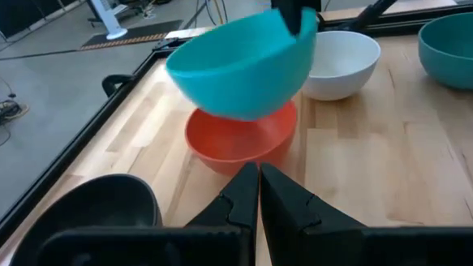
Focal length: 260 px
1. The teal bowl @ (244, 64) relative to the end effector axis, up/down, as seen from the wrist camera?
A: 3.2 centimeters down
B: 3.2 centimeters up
B
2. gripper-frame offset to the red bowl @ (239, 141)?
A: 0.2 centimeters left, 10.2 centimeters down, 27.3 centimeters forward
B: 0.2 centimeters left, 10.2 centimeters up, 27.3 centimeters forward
A
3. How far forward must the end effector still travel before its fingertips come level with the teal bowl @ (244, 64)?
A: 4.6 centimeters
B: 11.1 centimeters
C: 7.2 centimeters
B
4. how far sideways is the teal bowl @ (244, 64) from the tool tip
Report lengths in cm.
0.2 centimeters left
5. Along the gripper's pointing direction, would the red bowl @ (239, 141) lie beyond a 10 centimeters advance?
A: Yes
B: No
A
